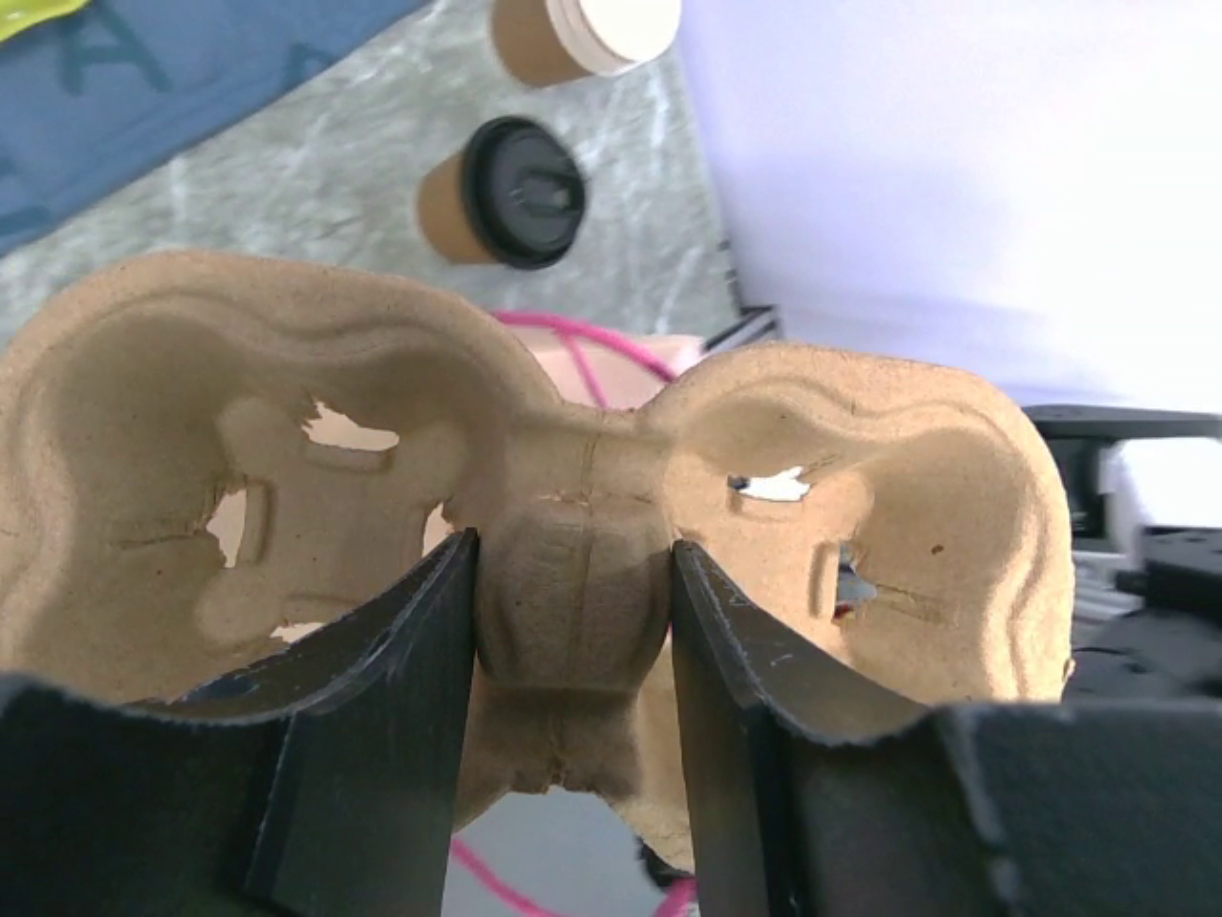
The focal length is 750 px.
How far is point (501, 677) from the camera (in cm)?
13.8
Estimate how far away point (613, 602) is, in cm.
13.6
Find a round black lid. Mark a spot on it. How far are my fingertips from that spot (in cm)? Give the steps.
Where the fingertips would meet: at (578, 552), depth ≈ 14.9 cm
Round black lid: at (524, 186), depth ≈ 43.7 cm
Forward = object depth - fingertip depth = 43.7 - 14.9 = 28.8 cm
Right of the fingertips ≈ -4.4 cm
Down from the fingertips ≈ -18.0 cm
Straight-line distance = √(forward² + right² + down²) = √(28.8² + (-4.4)² + (-18.0)²) = 34.2 cm
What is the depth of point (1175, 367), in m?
0.572
